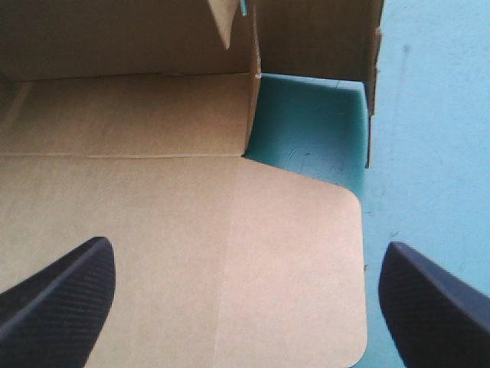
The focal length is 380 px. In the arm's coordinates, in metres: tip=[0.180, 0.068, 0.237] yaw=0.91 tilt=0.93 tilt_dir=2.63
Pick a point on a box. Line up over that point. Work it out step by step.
Box: pixel (128, 97)
Spot straight below the gripper: (288, 335)
Offset right in the picture ~ -0.149 m
Offset up in the picture ~ 0.219 m
Picture right, in the arm's axes = (cos(yaw), sin(yaw)) = (cos(0.91), sin(0.91)) = (0.614, 0.790)
Picture up, in the arm's axes = (-sin(yaw), cos(yaw)) = (-0.790, 0.614)
Move = offset right * picture right + offset up * picture up = -0.149 * (0.614, 0.790) + 0.219 * (-0.790, 0.614) = (-0.264, 0.017) m
New position = tip + move = (0.180, 0.068) + (-0.264, 0.017) = (-0.084, 0.085) m
Length of the move = sqrt((-0.264)**2 + 0.017**2) = 0.265 m
Lined up before moving (within 0.02 m)? 0.265 >= 0.02, so no
